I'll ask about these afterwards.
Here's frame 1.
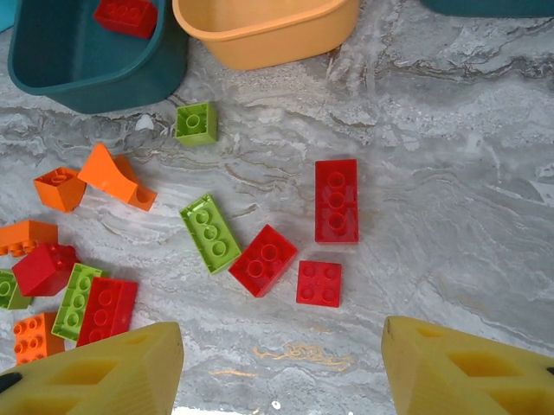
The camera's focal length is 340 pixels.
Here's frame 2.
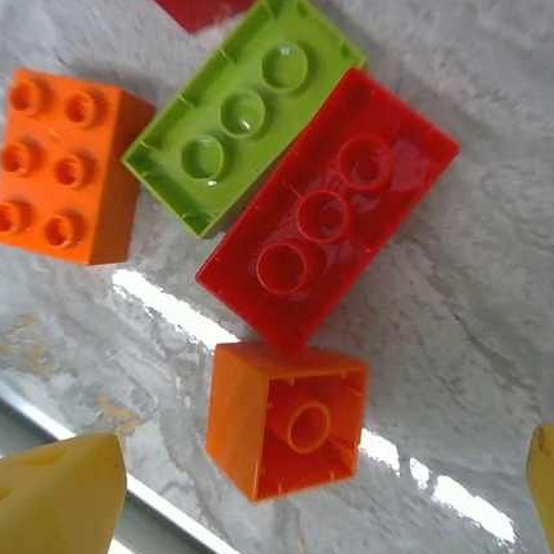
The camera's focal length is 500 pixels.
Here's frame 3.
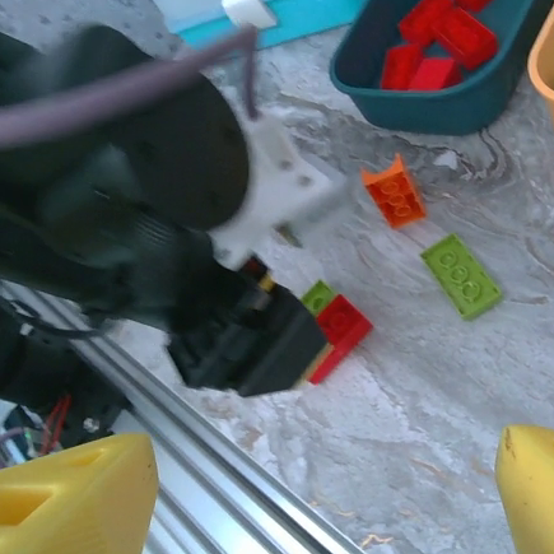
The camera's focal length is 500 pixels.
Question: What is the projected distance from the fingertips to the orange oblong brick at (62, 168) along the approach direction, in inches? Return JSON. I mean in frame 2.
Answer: {"value_in": 2.3}

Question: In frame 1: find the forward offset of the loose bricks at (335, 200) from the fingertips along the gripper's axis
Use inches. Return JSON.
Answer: {"value_in": 6.5}

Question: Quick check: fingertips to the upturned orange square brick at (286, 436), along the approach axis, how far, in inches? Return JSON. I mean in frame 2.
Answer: {"value_in": 0.9}

